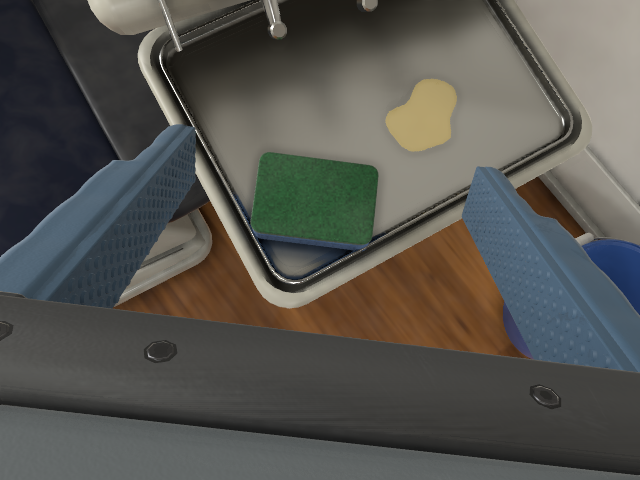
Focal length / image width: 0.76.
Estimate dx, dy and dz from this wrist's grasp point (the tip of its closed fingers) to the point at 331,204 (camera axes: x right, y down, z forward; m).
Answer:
(0.003, 0.001, 0.172)

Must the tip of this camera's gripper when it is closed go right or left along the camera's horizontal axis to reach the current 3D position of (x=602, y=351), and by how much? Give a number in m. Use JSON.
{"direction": "right", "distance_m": 0.056}

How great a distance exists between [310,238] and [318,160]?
6.2cm

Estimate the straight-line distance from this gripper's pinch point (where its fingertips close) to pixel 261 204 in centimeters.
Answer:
17.6

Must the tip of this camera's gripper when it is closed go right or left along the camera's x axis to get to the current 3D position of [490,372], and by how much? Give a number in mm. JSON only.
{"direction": "right", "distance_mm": 21}

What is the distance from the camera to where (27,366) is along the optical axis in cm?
6.6

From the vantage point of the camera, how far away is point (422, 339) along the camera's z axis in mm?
1118

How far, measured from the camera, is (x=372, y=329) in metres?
1.115

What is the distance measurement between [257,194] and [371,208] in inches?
3.50

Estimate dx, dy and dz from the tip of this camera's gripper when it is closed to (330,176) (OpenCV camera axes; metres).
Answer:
(0.002, -0.022, 0.176)

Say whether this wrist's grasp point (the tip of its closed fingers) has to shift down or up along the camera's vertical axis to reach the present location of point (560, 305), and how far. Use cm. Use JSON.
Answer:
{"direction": "down", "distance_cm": 4.5}

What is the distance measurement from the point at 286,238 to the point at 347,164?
7.6 cm

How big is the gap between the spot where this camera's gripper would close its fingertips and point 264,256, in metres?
0.195

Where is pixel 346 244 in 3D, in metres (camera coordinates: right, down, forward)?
(0.021, 0.004, 0.384)

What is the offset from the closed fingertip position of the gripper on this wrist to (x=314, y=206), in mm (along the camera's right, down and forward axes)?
(-10, 2, 171)

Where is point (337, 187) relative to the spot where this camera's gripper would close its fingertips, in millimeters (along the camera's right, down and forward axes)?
(8, -13, 175)

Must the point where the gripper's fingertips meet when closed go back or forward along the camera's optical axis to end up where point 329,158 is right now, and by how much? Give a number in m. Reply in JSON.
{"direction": "forward", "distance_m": 0.213}

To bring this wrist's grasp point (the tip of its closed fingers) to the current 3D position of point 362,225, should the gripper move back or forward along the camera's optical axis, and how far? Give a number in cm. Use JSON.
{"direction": "forward", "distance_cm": 17.1}

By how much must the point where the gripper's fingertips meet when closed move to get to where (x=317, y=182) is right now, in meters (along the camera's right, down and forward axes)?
(-0.008, -0.017, 0.175)

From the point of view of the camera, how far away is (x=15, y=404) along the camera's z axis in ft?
0.207
